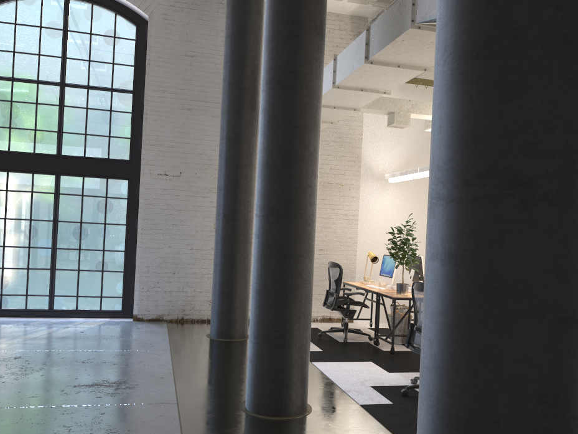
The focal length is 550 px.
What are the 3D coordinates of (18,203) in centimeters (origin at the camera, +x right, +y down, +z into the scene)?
(-413, -20, 844)

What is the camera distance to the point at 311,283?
461cm

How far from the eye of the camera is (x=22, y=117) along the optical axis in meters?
8.47

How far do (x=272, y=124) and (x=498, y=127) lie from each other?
314cm

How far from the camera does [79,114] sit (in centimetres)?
866

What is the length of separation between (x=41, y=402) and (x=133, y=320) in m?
4.00

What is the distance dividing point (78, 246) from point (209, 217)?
6.82 ft

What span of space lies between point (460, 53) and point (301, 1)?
10.5ft

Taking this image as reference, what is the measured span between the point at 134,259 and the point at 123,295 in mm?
586

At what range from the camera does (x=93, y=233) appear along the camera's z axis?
8.69m

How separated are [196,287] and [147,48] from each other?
3796mm

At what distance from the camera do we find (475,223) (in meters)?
1.54

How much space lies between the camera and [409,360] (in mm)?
6690

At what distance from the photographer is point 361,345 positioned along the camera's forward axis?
749 centimetres

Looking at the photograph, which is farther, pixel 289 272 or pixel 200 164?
pixel 200 164

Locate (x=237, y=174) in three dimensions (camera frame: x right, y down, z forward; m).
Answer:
(-0.69, -0.57, 7.49)

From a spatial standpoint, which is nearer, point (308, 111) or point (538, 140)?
point (538, 140)

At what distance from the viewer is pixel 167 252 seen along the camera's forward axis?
8.64 metres

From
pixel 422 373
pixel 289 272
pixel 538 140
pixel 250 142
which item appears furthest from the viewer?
pixel 250 142

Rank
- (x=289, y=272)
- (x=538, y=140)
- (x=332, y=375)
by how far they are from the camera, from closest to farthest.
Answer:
1. (x=538, y=140)
2. (x=289, y=272)
3. (x=332, y=375)

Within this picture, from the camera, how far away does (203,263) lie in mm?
8769

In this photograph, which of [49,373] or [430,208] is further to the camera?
[49,373]

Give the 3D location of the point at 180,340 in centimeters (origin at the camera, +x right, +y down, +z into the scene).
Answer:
(-144, 163, 725)
